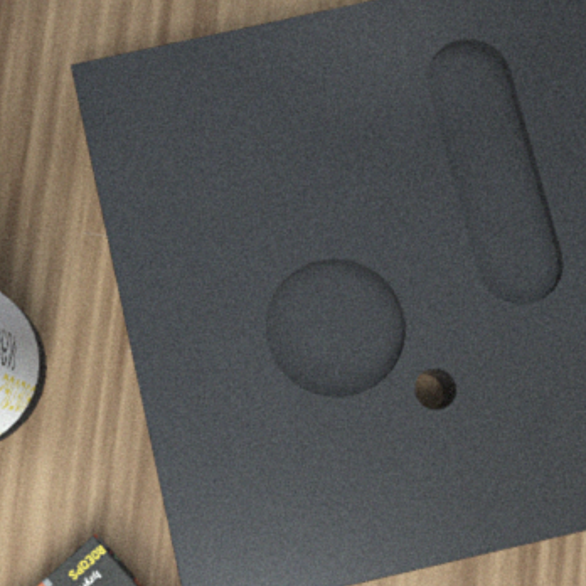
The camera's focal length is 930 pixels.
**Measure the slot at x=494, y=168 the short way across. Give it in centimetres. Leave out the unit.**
3.1

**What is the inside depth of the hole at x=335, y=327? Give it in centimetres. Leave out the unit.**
0.8

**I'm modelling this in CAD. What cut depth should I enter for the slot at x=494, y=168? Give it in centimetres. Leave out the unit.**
0.5

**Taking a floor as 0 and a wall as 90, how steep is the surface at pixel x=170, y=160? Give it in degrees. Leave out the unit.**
0

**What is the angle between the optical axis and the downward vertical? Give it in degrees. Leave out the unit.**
12

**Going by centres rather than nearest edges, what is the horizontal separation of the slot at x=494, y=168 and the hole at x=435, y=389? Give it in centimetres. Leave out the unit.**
8.3

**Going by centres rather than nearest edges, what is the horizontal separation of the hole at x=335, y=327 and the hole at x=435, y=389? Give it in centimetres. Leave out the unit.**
4.1

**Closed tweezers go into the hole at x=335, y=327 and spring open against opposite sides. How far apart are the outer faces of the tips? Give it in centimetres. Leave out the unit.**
5.0

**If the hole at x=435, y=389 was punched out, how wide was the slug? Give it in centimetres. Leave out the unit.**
1.5

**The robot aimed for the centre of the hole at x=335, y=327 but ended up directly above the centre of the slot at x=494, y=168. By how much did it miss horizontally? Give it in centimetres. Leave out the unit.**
8.2

